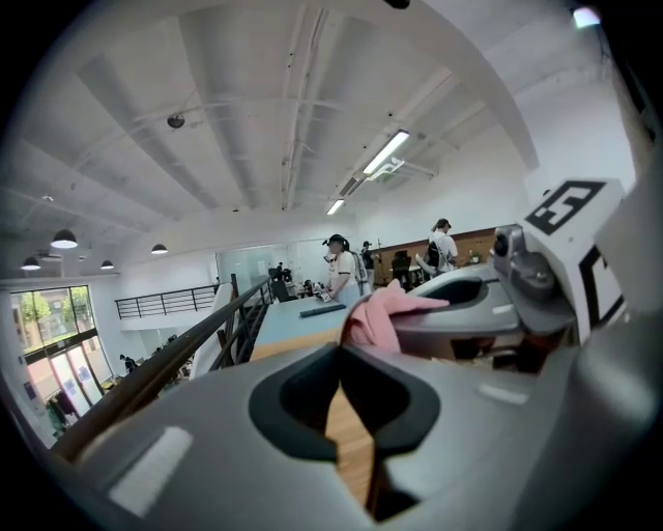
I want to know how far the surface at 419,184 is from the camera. ~344.5 centimetres.
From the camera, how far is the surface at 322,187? ~459.7 centimetres.
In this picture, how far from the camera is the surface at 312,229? ~610.6 centimetres.
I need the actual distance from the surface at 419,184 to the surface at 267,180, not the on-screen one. ~405.8 centimetres.
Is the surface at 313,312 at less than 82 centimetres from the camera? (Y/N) N.
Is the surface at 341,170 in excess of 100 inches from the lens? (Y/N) Y.
